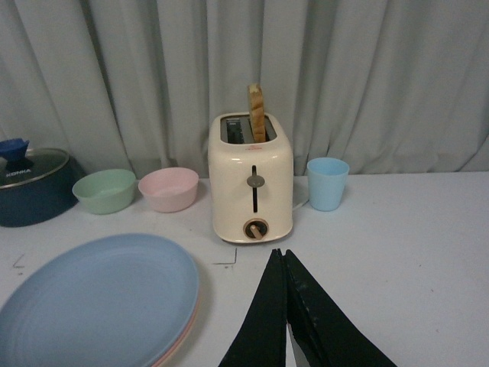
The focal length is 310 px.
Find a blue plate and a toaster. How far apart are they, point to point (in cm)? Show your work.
Blue plate: pixel (112, 302), depth ≈ 40.1 cm
Toaster: pixel (250, 172), depth ≈ 43.1 cm
Difference across the image ≈ 25.2 cm
Depth difference = 43.1 - 40.1 = 3.0 cm
Distance = sqrt(difference across the image^2 + depth difference^2) = sqrt(25.2^2 + 3.0^2) = 25.4 cm
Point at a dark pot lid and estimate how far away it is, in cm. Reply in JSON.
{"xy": [40, 164], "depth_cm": 59.0}
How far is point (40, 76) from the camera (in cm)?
56.8
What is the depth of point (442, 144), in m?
0.655
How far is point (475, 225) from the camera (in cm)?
53.3
